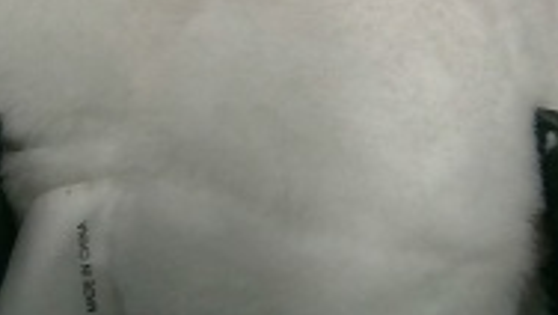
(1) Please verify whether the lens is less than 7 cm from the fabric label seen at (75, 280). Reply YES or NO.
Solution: NO
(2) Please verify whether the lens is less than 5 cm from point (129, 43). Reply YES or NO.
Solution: NO
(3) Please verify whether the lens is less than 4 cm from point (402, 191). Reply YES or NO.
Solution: NO
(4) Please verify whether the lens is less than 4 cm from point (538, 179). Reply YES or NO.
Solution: NO
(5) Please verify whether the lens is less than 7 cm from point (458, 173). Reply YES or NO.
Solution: NO
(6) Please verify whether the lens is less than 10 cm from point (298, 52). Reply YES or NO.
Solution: YES
